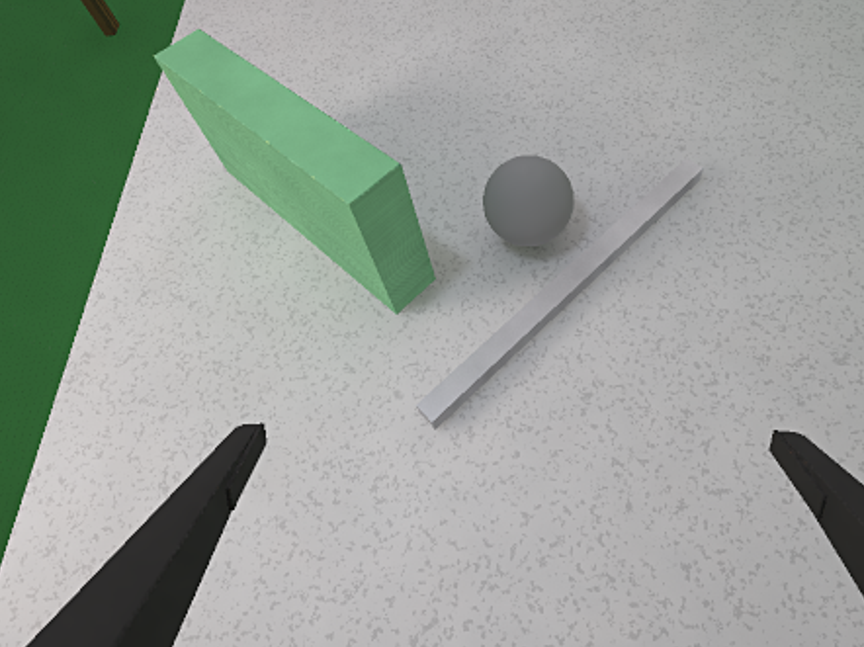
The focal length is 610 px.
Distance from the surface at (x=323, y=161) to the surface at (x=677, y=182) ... 10.5 inches
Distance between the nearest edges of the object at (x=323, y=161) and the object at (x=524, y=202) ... 2.0 inches
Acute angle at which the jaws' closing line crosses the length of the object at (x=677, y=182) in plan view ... 44 degrees
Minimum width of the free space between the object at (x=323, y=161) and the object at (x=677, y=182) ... 2.7 inches
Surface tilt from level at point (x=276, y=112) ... 0 degrees
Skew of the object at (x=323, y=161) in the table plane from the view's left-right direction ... 46 degrees
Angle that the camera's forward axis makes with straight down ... 31 degrees
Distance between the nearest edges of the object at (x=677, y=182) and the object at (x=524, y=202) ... 0.8 inches
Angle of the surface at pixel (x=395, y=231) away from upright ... 0 degrees
